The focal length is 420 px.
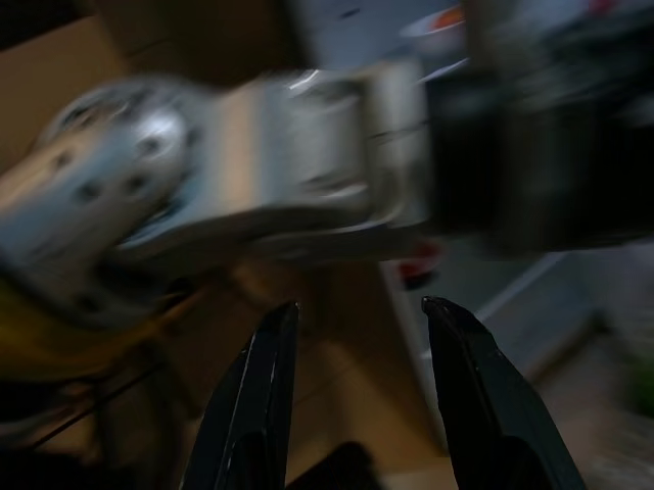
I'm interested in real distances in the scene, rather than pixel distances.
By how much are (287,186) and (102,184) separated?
0.052 metres

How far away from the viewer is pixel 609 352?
0.876 meters

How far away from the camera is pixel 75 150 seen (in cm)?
11.6

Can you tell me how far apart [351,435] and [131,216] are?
88.0 centimetres

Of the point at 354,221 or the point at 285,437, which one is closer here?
the point at 285,437

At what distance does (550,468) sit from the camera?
2.45 inches

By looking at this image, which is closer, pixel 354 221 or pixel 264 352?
pixel 264 352

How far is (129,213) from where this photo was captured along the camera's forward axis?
115 millimetres

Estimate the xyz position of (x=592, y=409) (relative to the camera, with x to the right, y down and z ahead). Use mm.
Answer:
(542, 346, 834)

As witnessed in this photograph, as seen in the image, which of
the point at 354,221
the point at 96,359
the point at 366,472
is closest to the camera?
the point at 354,221

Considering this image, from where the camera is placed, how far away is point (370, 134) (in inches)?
4.30

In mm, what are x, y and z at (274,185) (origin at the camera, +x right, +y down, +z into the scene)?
(-13, -14, 104)

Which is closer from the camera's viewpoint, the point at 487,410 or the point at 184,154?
the point at 487,410

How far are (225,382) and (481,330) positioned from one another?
0.055 meters

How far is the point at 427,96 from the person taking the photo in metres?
0.107

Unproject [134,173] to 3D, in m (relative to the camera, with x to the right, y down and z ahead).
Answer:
(-0.052, -0.018, 0.112)

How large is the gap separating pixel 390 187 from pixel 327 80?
0.037 m

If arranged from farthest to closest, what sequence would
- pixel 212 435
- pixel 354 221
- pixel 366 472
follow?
pixel 366 472, pixel 354 221, pixel 212 435

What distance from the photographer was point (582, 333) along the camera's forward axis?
86.6cm

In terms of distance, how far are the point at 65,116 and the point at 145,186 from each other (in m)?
0.042

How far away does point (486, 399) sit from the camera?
0.073 m

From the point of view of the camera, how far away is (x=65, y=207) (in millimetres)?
114

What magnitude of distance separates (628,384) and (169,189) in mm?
1033
